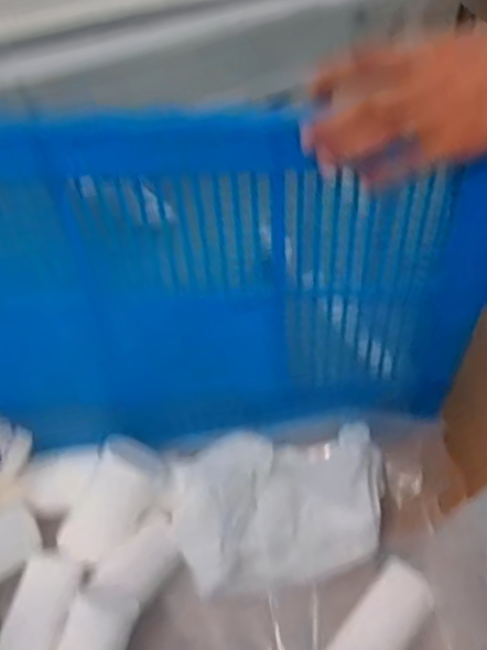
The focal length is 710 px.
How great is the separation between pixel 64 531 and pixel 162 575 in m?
0.12

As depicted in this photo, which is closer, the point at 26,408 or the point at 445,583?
the point at 445,583

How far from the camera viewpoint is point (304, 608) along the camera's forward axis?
29.58 inches

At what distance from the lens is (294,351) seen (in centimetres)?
72.8

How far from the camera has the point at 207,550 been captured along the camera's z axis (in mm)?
763

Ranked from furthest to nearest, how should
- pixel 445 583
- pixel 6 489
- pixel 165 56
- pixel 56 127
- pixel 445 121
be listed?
pixel 165 56, pixel 6 489, pixel 445 583, pixel 56 127, pixel 445 121

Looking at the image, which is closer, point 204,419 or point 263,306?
point 263,306

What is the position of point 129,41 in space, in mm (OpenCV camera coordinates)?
(-149, -376, 978)

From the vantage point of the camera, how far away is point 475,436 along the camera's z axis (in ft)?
2.38

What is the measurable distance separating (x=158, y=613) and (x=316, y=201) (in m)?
0.50

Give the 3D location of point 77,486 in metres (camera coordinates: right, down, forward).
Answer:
(-0.181, 0.178, 0.796)

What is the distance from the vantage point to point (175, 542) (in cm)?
77.5

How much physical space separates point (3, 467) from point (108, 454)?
0.11 meters

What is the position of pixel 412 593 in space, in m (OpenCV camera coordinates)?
(0.174, 0.277, 0.711)

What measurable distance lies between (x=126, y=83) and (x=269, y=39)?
0.673 feet

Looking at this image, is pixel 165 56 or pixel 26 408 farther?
pixel 165 56

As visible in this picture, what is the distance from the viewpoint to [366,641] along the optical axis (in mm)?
695

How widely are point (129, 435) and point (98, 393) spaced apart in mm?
65

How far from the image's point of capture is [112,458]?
79.4cm

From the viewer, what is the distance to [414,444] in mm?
805

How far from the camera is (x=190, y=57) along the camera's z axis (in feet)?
3.30

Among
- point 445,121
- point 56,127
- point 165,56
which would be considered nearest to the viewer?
point 445,121

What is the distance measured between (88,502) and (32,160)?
419mm
